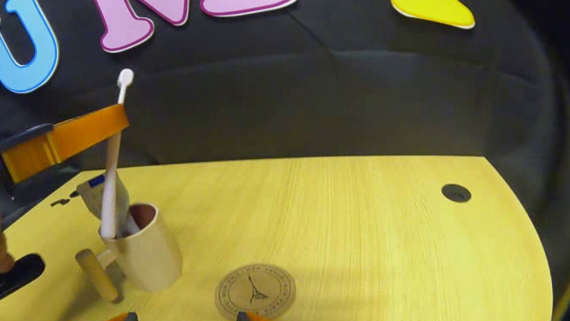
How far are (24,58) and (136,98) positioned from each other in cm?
33.7

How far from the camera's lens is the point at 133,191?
520 millimetres

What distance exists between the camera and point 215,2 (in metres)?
0.368

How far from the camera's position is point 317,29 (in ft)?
1.287

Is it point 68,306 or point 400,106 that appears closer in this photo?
point 68,306

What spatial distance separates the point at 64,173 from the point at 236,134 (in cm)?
60.8

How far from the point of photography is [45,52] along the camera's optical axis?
393mm

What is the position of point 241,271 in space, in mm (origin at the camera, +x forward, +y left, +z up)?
(288, 44, -141)

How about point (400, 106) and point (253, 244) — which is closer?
point (253, 244)

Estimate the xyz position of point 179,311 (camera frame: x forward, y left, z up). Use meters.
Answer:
(0.233, 0.099, -0.179)

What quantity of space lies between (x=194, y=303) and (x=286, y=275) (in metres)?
0.105

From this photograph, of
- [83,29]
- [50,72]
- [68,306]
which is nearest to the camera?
[68,306]

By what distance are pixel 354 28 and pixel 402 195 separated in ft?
0.944

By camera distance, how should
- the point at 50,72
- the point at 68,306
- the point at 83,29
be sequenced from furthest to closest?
the point at 50,72 > the point at 83,29 > the point at 68,306

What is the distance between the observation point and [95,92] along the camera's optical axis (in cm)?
47.2

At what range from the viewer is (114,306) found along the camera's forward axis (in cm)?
23.3

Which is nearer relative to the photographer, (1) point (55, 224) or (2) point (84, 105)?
(1) point (55, 224)

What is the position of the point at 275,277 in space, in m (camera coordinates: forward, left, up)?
(0.274, 0.003, -0.140)

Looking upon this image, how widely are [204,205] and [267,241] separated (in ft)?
0.500

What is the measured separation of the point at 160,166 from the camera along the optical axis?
620mm

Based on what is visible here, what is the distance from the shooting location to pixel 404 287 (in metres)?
0.241

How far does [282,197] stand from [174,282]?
22.1 centimetres

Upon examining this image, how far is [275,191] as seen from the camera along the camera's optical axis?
45.3cm
